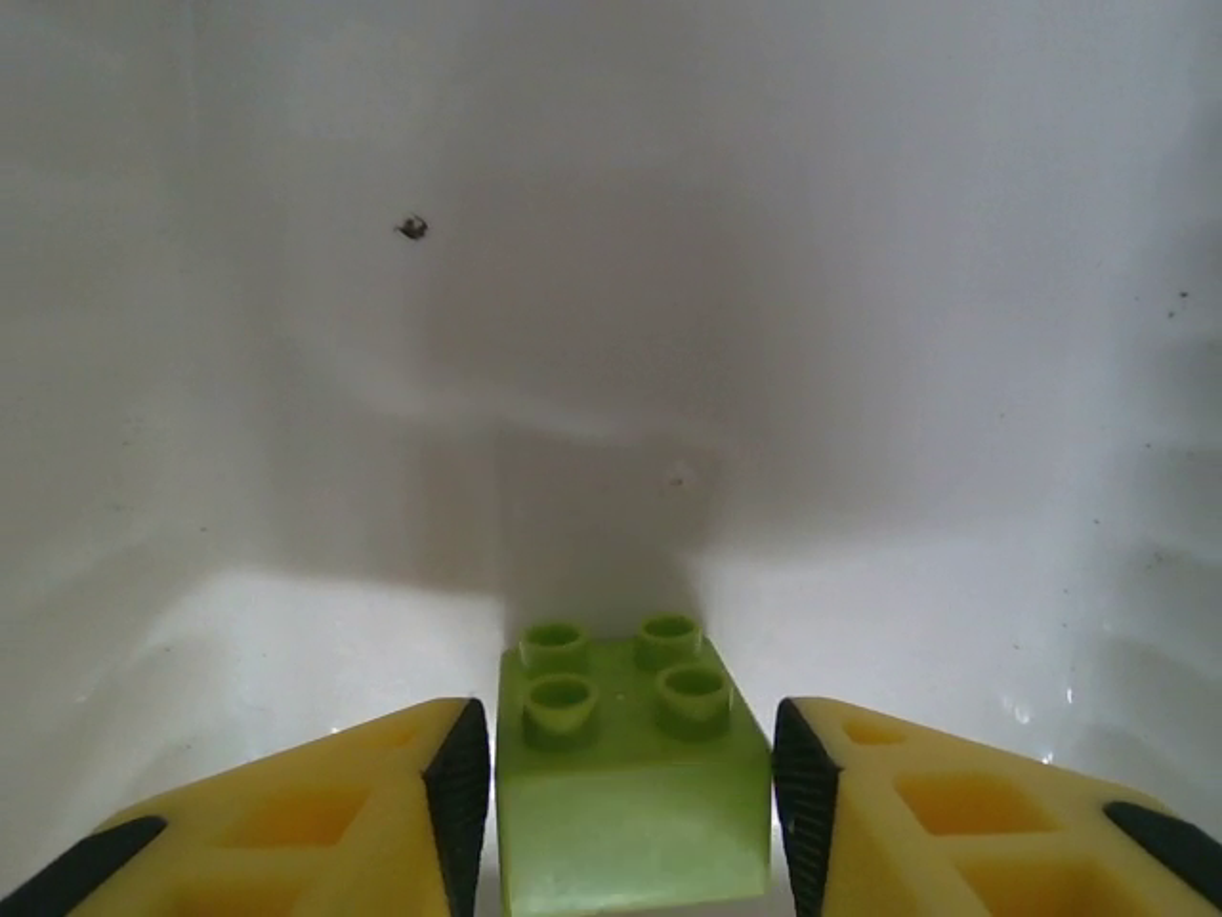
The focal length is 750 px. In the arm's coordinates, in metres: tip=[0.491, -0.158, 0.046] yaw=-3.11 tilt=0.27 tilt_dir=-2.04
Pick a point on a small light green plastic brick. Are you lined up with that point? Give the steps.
Small light green plastic brick: at (634, 772)
Spot straight below the gripper: (631, 732)
Offset right in the picture ≈ -0.002 m
Offset up in the picture ≈ 0.003 m
Picture right, in the arm's axes = (cos(yaw), sin(yaw)) = (cos(-3.11), sin(-3.11)) = (-1.000, -0.032)
Picture up, in the arm's axes = (-sin(yaw), cos(yaw)) = (0.032, -1.000)
Move = offset right × picture right + offset up × picture up = -0.002 × (-1.000, -0.032) + 0.003 × (0.032, -1.000) = (0.002, -0.003) m
Goal = tip + move = (0.491, -0.158) + (0.002, -0.003) = (0.493, -0.161) m
Length of the move = √(0.002² + (-0.003)²) = 0.004 m
Lined up (within 0.02 m)? 0.004 < 0.02, so yes
